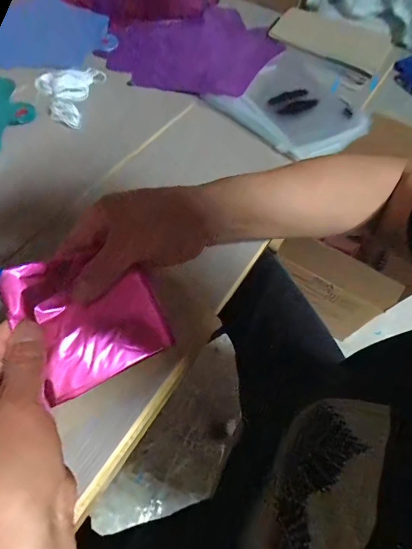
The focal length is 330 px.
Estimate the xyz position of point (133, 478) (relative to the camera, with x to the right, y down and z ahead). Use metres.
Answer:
(-0.196, 0.547, 0.875)

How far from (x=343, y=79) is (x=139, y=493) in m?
1.023

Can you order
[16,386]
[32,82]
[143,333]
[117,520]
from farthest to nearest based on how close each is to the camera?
1. [117,520]
2. [32,82]
3. [143,333]
4. [16,386]

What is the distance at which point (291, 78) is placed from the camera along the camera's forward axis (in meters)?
0.493

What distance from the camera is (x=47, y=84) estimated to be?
1.469ft

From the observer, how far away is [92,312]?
0.257 m

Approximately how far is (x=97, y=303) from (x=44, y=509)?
135 mm

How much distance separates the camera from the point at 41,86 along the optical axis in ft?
1.485

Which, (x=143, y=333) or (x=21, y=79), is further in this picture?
(x=21, y=79)

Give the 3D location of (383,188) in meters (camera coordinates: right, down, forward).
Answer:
(0.176, -0.085, 0.325)

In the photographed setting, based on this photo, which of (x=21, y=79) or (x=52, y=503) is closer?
(x=52, y=503)

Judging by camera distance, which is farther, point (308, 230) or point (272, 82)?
point (272, 82)

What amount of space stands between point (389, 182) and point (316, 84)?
25.6 centimetres

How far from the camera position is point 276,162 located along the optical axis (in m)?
0.434

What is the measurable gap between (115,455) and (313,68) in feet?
1.957

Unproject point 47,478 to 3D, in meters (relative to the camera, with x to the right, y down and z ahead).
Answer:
(-0.080, 0.103, 0.164)

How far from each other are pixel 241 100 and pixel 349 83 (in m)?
0.208

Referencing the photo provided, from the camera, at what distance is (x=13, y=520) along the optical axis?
150 mm

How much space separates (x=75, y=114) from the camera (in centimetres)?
41.5

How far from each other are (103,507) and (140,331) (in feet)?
2.541

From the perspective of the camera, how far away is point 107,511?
795 mm

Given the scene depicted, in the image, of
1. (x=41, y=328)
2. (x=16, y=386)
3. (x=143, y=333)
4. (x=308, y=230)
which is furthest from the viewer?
(x=308, y=230)

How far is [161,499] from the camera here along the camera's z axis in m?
0.862
